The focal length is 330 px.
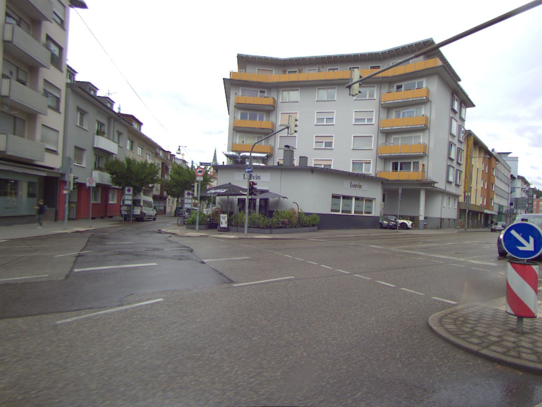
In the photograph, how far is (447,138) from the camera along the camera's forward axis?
39.3 m

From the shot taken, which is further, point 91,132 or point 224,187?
point 91,132

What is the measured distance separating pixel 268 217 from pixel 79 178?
679 inches

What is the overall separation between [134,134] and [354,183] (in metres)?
29.3

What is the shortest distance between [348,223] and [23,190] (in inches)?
882

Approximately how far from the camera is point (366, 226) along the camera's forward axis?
27.4 m

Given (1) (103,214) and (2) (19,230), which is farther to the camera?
(1) (103,214)

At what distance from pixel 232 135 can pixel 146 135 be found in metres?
11.8

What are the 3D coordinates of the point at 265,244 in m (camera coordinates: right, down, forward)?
(-0.22, 1.66, 14.25)

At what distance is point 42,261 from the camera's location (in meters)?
8.47

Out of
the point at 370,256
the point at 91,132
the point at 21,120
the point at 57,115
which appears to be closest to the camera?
the point at 370,256

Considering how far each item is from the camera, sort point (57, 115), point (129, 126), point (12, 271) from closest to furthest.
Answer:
point (12, 271) < point (57, 115) < point (129, 126)

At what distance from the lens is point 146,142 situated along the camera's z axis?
47887 mm

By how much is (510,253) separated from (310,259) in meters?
6.29

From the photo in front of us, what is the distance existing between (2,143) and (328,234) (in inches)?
748

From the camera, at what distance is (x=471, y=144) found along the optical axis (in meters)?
51.0

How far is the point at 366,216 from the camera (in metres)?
27.5

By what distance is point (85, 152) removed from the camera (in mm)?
28682

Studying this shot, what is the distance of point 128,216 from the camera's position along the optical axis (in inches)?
1292

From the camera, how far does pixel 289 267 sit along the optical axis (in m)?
8.54

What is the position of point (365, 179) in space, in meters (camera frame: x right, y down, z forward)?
(7.74, -1.84, 27.10)

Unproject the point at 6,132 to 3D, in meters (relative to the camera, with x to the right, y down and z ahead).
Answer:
(-15.53, -4.03, 20.00)

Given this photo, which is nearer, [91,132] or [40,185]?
[40,185]
